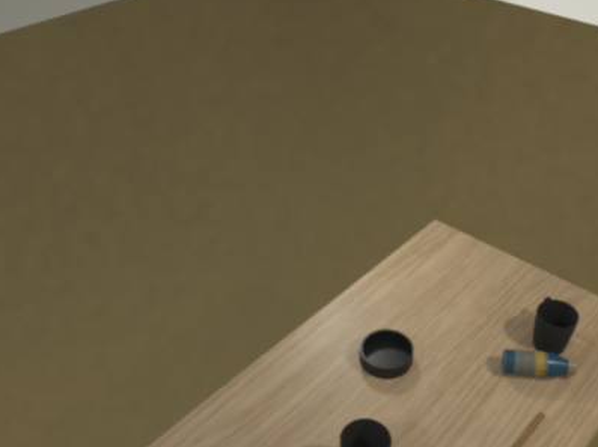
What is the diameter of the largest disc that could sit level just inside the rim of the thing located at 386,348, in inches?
3
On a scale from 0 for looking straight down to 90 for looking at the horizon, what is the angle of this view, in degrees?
54
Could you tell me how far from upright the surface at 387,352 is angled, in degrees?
90
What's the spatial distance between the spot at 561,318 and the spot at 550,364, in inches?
5
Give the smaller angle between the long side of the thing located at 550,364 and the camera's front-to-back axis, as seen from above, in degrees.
79
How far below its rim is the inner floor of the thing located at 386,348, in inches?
1
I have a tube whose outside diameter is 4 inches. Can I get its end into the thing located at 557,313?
No
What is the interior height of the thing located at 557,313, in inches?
3
